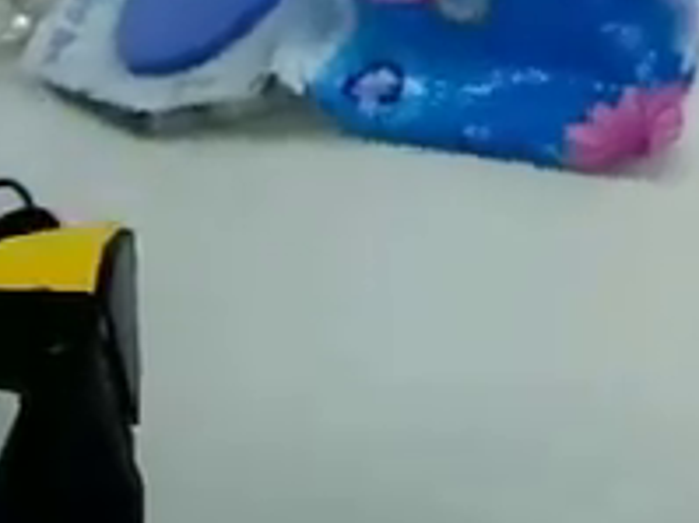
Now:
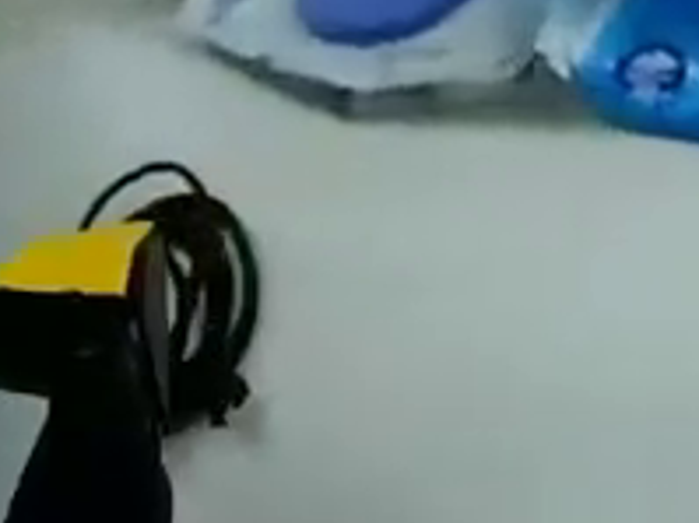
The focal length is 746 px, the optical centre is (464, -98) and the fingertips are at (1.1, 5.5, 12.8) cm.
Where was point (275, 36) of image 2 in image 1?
[97, 72]
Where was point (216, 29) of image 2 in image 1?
[50, 67]
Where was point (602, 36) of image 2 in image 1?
[335, 58]
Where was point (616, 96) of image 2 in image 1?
[346, 109]
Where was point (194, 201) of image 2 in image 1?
[31, 214]
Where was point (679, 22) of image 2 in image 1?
[400, 44]
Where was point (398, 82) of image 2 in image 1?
[181, 103]
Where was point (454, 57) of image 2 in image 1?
[224, 81]
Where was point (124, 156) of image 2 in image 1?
out of view
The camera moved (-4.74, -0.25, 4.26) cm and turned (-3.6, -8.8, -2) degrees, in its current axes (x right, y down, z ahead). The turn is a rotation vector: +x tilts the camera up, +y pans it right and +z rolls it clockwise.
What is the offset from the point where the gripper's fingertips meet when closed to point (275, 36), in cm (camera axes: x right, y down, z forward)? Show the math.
In image 1: (97, 72)
Lens distortion: too large to triangulate
Depth by eye ≈ 30.8 cm
Right of the camera ≈ -8.1 cm
Down from the camera ≈ 5.7 cm
Offset = (right, down, depth) − fingertips = (-8.1, 5.7, 30.8) − (1.1, 5.5, 12.8) = (-9.2, 0.2, 18.0) cm
Between the fingers? no
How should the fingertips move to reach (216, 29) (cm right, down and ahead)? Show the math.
In image 1: (50, 67)
Lens distortion: too large to triangulate
Depth by eye ≈ 33.2 cm
Right of the camera ≈ -11.6 cm
Down from the camera ≈ 6.0 cm
Offset = (right, down, depth) − fingertips = (-11.6, 6.0, 33.2) − (1.1, 5.5, 12.8) = (-12.7, 0.5, 20.4) cm
Between the fingers? no
